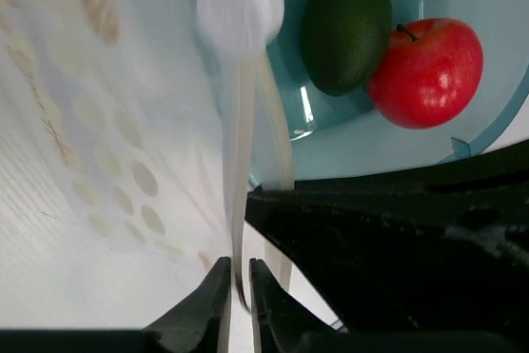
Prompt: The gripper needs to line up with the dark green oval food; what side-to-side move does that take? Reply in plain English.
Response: Close to 63 mm to the right.

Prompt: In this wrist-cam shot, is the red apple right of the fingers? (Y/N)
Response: Y

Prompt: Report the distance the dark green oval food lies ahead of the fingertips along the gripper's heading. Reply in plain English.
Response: Still 164 mm.

